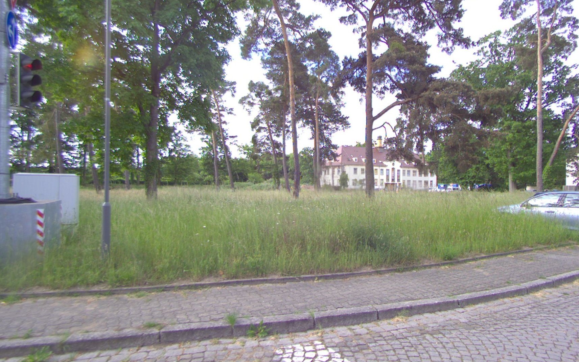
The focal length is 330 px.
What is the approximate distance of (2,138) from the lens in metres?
5.60

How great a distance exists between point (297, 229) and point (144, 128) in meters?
14.4

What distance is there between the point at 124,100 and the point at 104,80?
40.7 ft

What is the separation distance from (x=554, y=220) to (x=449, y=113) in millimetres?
7456

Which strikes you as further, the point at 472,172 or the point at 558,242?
the point at 472,172

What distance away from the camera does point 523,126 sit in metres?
53.9

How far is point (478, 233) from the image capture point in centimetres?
734

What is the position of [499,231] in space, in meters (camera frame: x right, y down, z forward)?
(4.97, 1.15, 7.64)

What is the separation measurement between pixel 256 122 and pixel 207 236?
169 ft

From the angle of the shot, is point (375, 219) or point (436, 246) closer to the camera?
point (436, 246)

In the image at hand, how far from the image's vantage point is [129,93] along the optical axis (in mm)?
15943

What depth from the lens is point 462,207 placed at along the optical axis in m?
8.23

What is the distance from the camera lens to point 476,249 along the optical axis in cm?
681

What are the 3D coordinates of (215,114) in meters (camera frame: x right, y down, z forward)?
(-12.15, -10.64, 55.86)

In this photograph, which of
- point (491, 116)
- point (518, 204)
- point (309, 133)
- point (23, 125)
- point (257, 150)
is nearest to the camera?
point (518, 204)

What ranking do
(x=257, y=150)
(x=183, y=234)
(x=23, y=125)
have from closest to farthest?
(x=183, y=234) < (x=257, y=150) < (x=23, y=125)

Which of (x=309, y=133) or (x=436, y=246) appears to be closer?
(x=436, y=246)

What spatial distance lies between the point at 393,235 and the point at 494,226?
322 cm

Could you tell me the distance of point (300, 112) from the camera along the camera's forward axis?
5067cm

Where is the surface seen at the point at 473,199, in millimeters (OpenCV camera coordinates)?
(4747, 470, 8384)

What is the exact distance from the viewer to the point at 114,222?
6873 millimetres

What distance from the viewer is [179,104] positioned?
20.7 metres

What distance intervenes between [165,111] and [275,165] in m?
38.3
